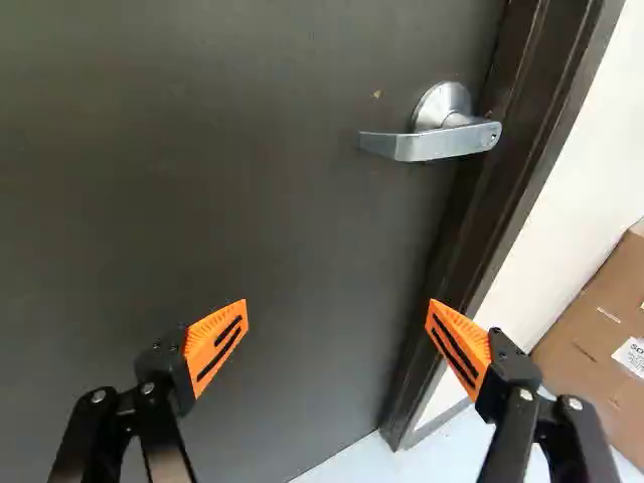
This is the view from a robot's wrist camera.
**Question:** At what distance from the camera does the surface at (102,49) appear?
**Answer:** 13.8 cm.

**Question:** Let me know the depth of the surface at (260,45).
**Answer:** 17.1 cm.

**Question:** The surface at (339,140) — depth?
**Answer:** 23.3 cm.

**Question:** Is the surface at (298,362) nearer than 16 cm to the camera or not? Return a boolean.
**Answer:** False

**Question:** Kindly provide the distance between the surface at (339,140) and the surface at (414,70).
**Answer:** 10.1 cm.

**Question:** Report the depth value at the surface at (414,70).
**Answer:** 23.2 cm.

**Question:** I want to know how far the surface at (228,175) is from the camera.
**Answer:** 20.5 cm.

